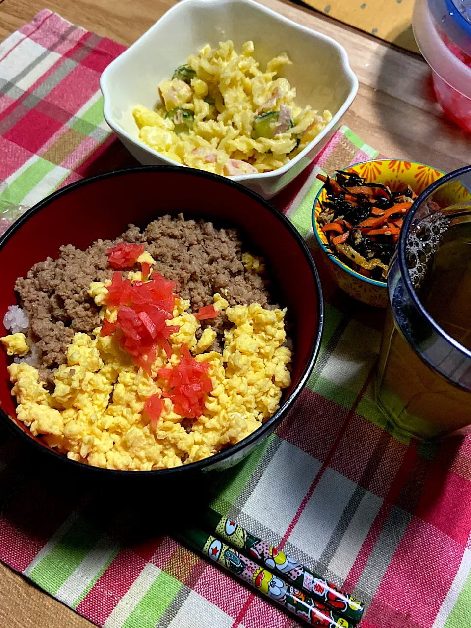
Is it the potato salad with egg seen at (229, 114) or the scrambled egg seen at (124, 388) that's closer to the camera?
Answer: the scrambled egg
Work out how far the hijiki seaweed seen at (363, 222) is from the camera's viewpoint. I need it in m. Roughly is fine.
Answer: 0.38 metres
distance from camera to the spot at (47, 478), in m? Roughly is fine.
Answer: 0.34 metres
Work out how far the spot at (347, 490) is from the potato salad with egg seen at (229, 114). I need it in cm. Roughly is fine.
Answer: 22 centimetres
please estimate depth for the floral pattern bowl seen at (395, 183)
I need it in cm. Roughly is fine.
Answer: 39 centimetres
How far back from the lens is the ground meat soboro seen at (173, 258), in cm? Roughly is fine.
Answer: 36 centimetres
